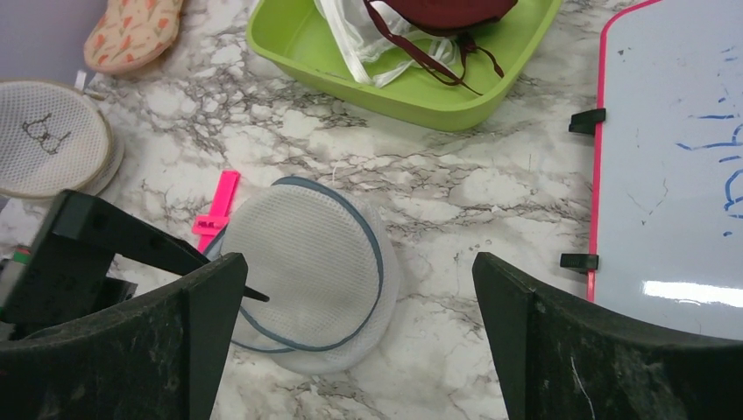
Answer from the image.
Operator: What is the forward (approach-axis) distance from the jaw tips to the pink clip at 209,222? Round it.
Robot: approx. 22 cm
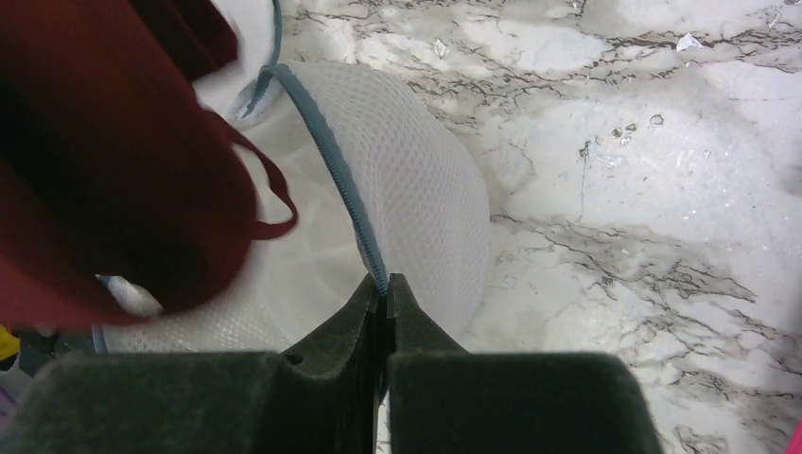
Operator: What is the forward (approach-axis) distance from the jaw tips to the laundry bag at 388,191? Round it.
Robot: approx. 2 cm
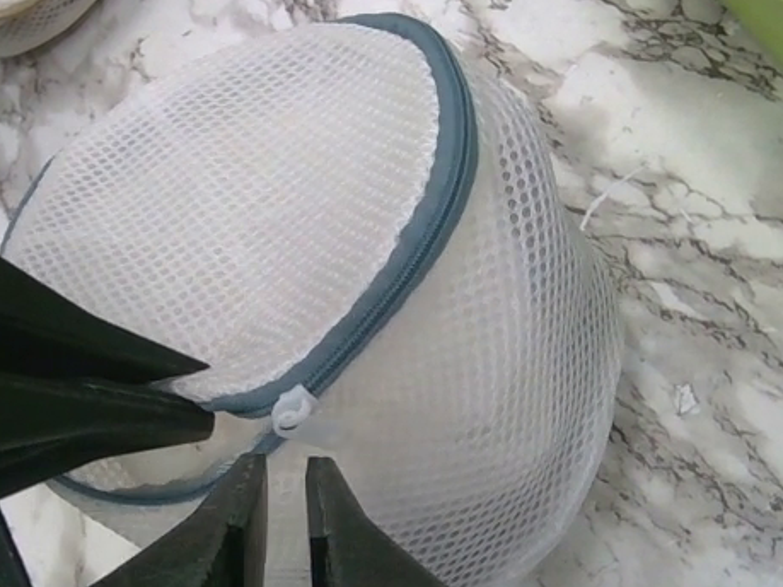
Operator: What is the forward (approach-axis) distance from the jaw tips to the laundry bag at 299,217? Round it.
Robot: approx. 7 cm
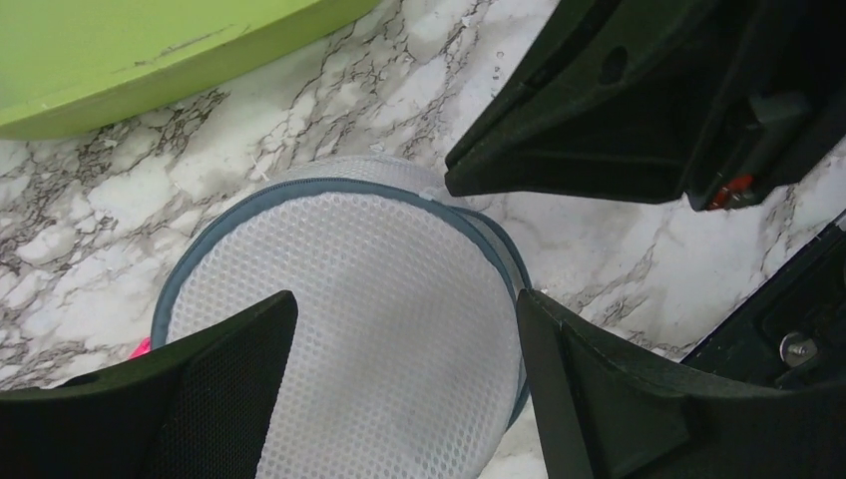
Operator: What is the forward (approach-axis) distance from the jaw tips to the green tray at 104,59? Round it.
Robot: approx. 22 cm
